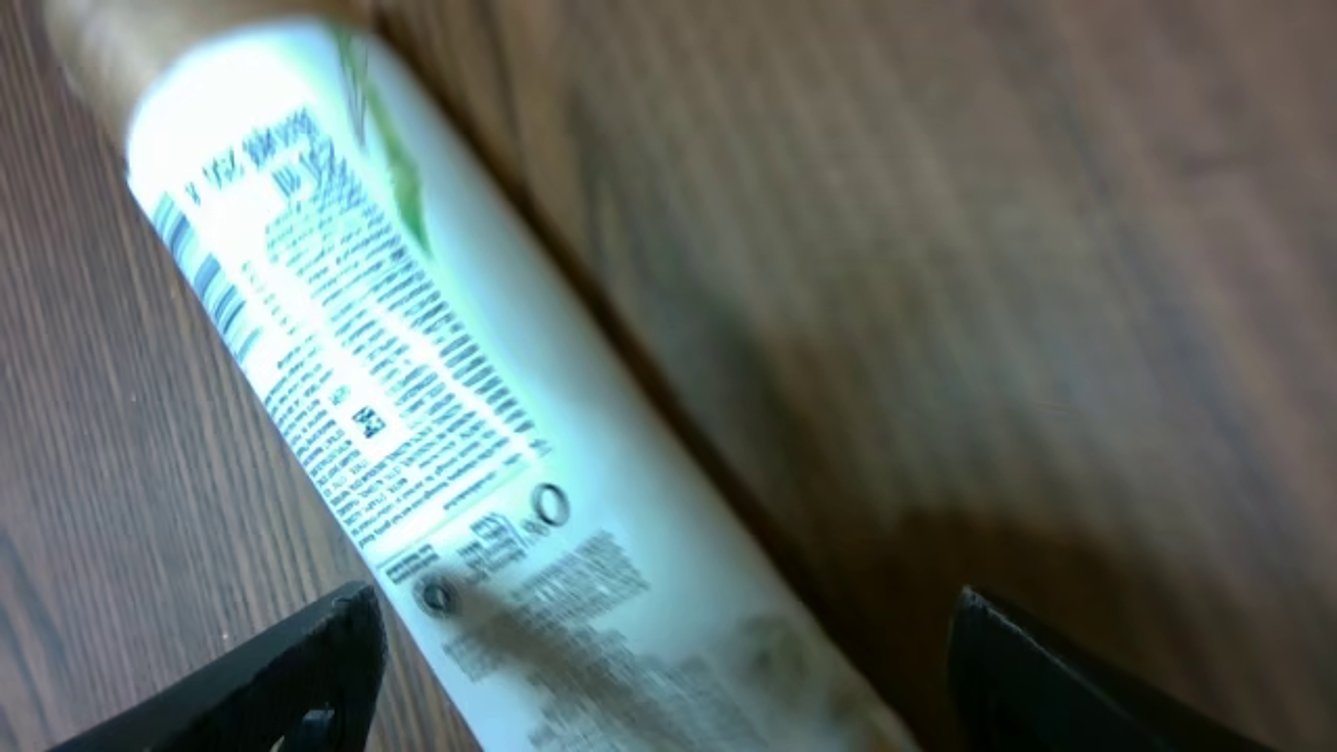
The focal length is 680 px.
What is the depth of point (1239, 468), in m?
0.113
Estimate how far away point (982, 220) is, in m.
0.121
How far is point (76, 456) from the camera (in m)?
0.167
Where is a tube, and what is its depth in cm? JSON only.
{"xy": [615, 629], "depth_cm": 9.7}
